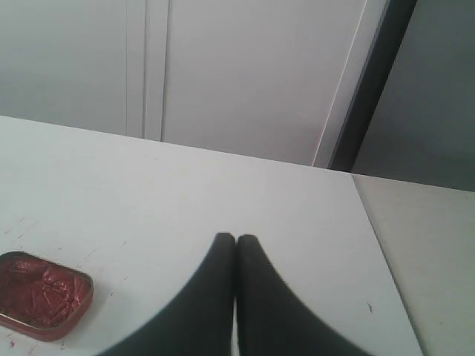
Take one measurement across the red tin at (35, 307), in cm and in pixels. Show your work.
Physical span ~ 8.5 cm
Endpoints: (26, 334), (51, 262)
Span in the image = sqrt((51 - 26)**2 + (334 - 262)**2) = 76 px
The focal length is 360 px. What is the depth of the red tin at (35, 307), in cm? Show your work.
Depth = focal length * physical span / span in the image = 360 * 8.5 / 76 = 40.3 cm
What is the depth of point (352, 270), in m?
0.55
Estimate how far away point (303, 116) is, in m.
0.87
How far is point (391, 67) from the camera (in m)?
0.79
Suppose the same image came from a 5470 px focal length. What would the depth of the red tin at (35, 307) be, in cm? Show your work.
Depth = focal length * physical span / span in the image = 5470 * 8.5 / 76 = 611.8 cm
